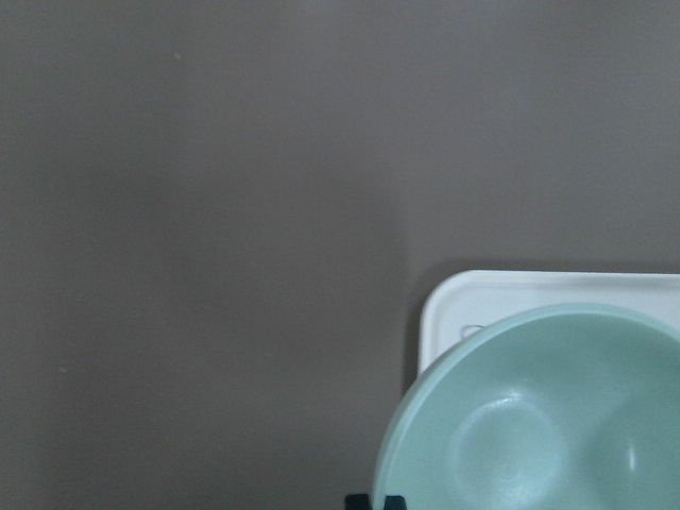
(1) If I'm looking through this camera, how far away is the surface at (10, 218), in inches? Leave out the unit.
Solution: 11
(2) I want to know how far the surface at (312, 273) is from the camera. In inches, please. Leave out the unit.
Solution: 12
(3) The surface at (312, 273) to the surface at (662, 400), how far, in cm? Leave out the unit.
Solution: 19
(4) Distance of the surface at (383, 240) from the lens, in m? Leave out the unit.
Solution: 0.31
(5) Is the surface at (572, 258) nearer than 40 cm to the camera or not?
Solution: yes
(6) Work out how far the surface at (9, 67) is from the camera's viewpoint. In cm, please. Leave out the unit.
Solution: 29
